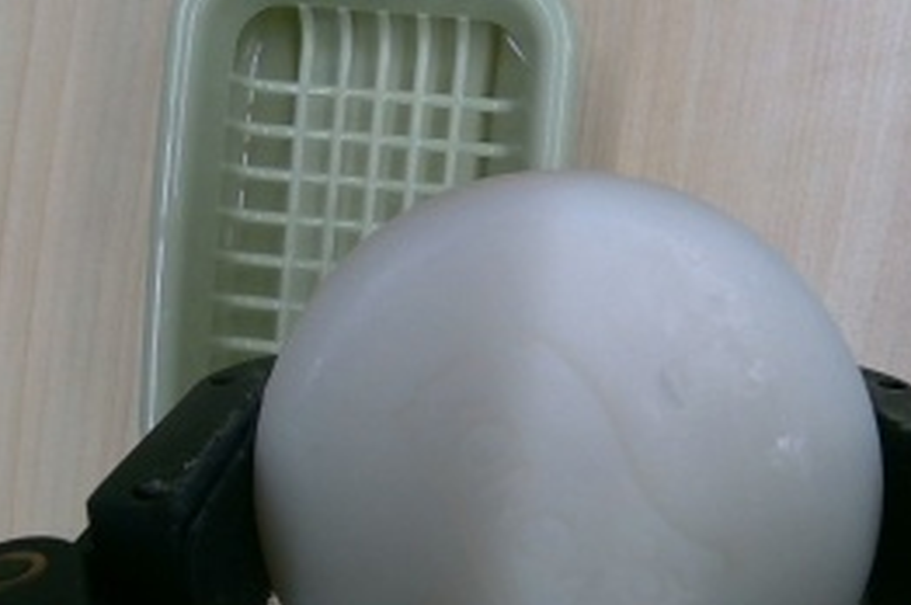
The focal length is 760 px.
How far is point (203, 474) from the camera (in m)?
0.07
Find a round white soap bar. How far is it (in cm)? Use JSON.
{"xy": [568, 453], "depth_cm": 6.7}
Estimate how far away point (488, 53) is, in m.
0.17
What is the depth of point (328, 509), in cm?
7.3
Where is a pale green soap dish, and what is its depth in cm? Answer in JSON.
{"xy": [370, 81], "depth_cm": 16.5}
